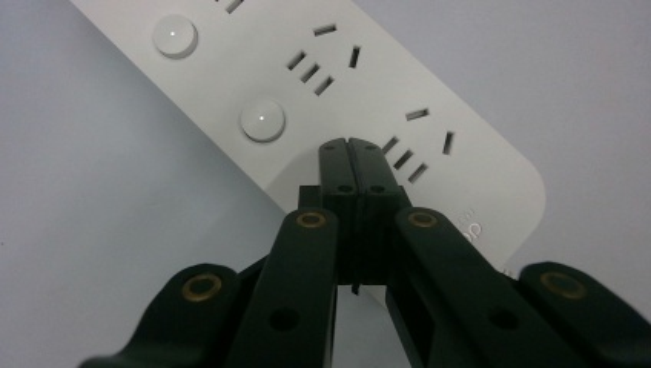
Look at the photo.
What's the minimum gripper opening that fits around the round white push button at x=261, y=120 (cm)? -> Looks like 1.4 cm.
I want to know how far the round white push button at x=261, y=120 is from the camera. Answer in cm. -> That's 10.8 cm.
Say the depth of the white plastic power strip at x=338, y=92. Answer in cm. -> 11.0 cm or so.
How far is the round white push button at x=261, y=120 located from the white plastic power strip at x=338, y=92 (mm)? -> The distance is about 27 mm.
